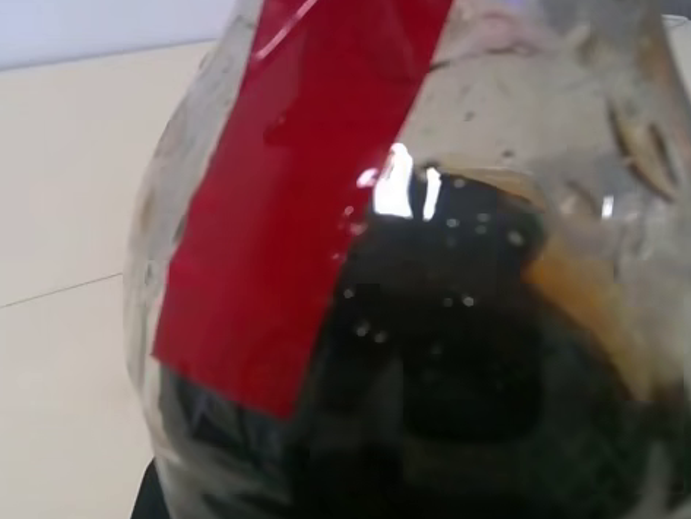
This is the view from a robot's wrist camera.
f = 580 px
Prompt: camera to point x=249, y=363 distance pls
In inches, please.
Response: Approximately 4.4in

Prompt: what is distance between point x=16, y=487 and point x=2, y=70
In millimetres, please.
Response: Approximately 538mm

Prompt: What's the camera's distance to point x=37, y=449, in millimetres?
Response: Approximately 175mm

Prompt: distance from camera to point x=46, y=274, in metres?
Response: Approximately 0.256m

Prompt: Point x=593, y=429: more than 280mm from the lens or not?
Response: No

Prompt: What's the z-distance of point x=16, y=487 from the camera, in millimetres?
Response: Approximately 163mm

